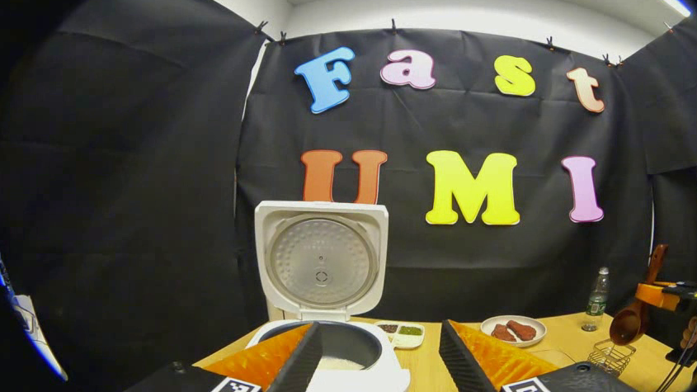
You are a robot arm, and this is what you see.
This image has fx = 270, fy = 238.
> The plate at (540,328) vs the rice cooker at (340,389): is the first one nearer the camera? (Y/N)
N.
> Depth comparison between the point at (526,105) and the small compartment dish at (400,334): which is farther?
The point at (526,105).
> The point at (475,125) — depth?
34.3 inches.
> Could you estimate how far the point at (591,115) is from the camera?
28.0 inches.
